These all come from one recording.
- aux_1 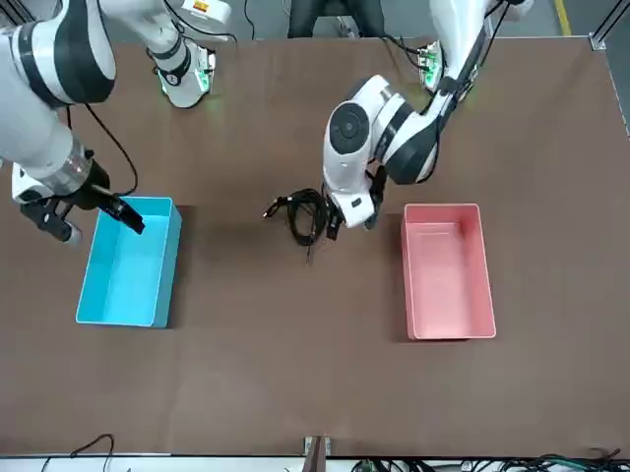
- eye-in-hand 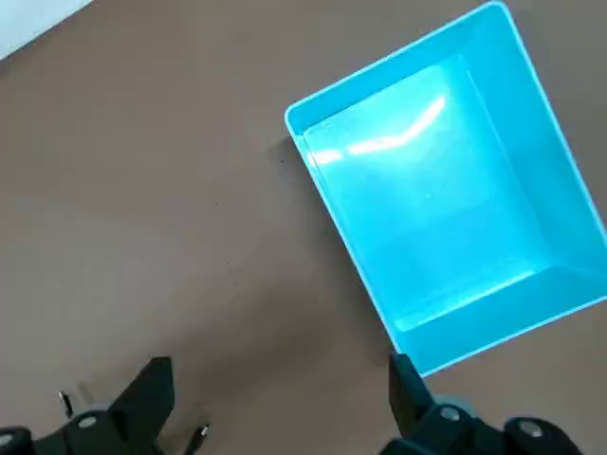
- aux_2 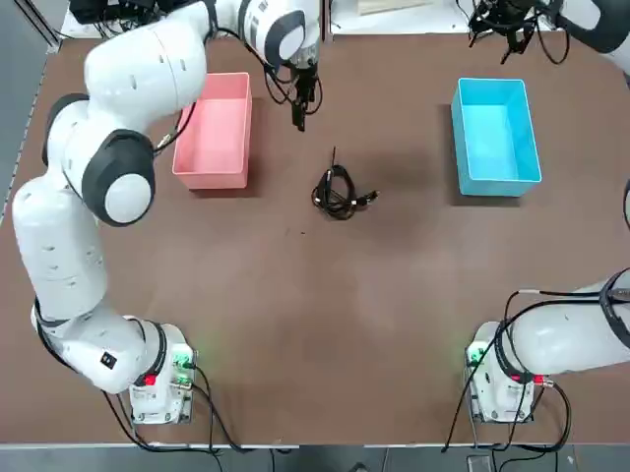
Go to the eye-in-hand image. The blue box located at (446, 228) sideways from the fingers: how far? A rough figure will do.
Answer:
Roughly 7 in to the right.
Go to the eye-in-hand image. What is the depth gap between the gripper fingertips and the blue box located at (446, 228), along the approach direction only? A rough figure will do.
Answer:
13 in.
